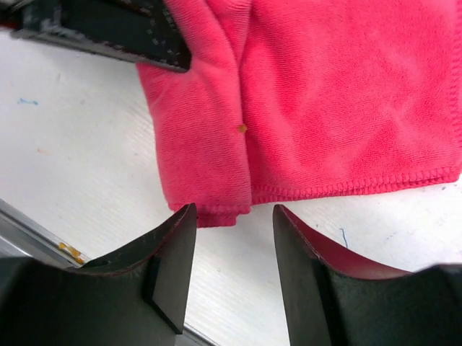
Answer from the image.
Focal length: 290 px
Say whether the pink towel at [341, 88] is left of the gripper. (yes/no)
No

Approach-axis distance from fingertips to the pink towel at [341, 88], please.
Estimated 0.072 m.

